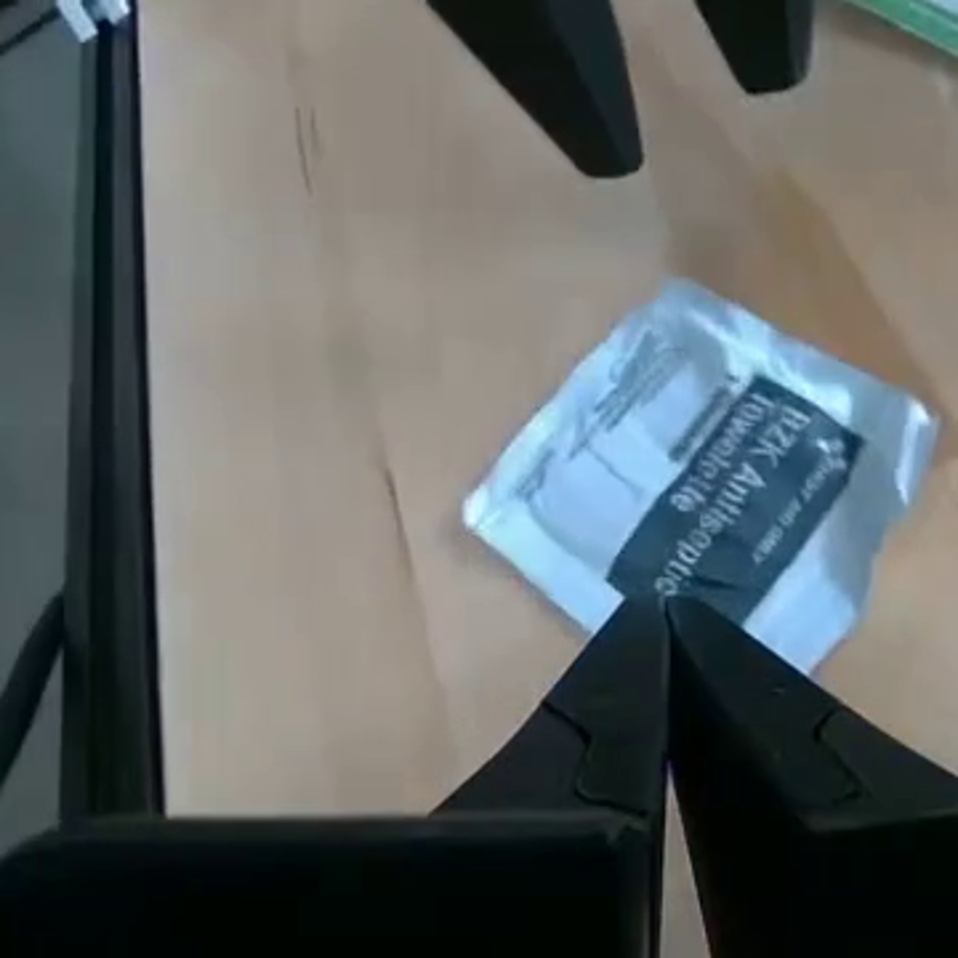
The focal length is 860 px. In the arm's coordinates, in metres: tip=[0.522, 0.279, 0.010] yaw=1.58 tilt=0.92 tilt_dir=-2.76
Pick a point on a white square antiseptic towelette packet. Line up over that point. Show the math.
White square antiseptic towelette packet: at (714, 475)
Where the gripper would land: (689, 636)
Error right in the image ≈ 0.006 m
Error up in the image ≈ 0.020 m
Image right, in the arm's axes = (cos(yaw), sin(yaw)) = (cos(1.58), sin(1.58)) = (-0.009, 1.000)
Image up, in the arm's axes = (-sin(yaw), cos(yaw)) = (-1.000, -0.009)
Move = error right · image right + error up · image up = 0.006 · (-0.009, 1.000) + 0.020 · (-1.000, -0.009) = (-0.020, 0.006) m
Goal = tip + move = (0.522, 0.279) + (-0.020, 0.006) = (0.502, 0.285) m
Length of the move = √((-0.020)² + 0.006²) = 0.021 m
Lined up before the move (within 0.02 m)? 0.021 ≥ 0.02, so no
